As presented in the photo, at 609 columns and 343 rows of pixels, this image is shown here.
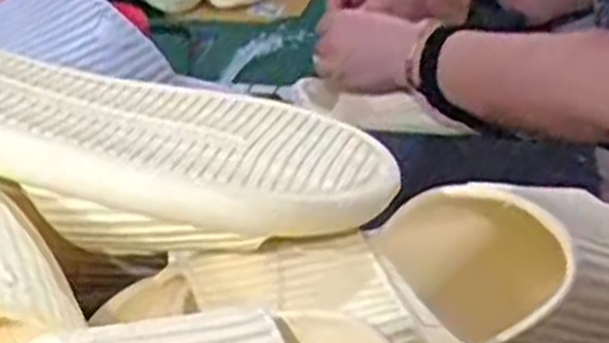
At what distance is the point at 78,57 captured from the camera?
1.722 ft

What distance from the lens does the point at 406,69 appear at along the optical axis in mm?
853

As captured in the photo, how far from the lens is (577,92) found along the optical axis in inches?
29.59

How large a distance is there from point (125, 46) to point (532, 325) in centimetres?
29.8

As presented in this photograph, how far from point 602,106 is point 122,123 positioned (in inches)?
19.17

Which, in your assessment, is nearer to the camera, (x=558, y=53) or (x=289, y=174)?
(x=289, y=174)

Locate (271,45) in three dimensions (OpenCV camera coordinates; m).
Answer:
(-0.043, -0.165, 1.178)

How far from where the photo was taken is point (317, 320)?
1.038 ft

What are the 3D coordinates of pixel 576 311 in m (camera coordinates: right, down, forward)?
(0.103, 0.053, 0.344)

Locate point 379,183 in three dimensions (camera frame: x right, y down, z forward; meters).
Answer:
(0.032, 0.005, 0.388)

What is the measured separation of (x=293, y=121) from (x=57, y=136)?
0.11 meters

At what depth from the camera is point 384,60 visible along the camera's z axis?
2.875ft

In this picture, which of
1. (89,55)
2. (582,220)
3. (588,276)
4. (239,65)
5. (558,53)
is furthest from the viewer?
(239,65)

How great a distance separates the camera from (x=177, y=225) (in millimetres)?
356

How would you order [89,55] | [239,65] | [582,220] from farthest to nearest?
[239,65]
[89,55]
[582,220]

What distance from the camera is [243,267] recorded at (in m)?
0.36

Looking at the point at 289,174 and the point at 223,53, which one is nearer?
the point at 289,174

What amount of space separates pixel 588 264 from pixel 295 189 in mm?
115

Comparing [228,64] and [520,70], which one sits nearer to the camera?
[520,70]

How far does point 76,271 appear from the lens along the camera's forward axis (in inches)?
16.98

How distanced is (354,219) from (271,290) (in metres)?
0.05

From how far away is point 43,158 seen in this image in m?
0.36

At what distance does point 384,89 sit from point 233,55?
32.0 centimetres
